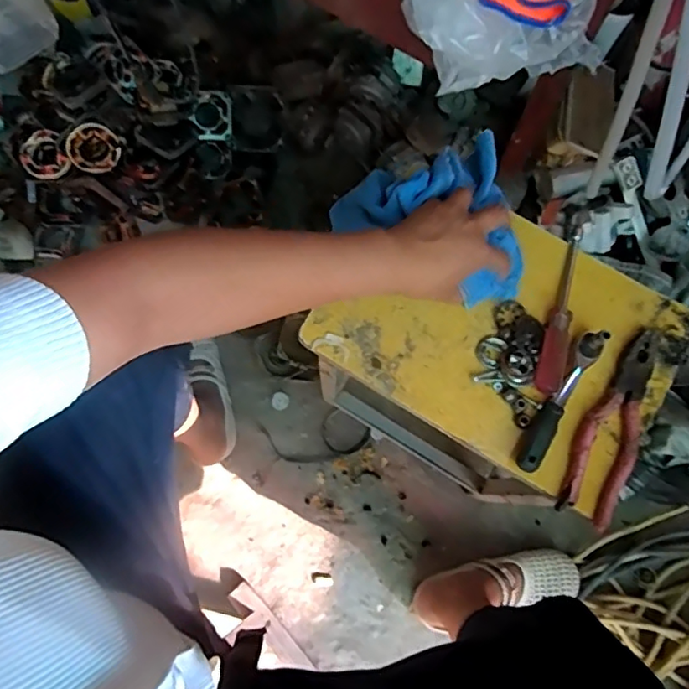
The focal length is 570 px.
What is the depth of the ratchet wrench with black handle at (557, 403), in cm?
52.7
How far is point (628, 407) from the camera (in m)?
0.532
